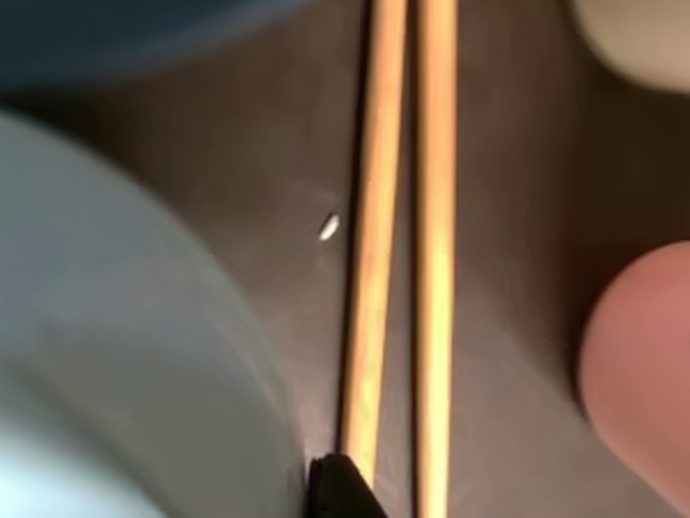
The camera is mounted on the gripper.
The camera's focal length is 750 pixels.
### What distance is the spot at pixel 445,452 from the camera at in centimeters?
17.3

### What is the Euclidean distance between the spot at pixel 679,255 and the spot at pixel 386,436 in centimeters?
7.7

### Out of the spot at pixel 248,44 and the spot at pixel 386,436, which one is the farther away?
spot at pixel 386,436

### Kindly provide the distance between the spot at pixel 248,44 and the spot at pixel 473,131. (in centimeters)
5.3

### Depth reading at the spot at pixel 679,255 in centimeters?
17.1

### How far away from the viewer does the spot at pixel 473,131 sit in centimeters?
16.4

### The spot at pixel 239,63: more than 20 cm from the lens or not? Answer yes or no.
no

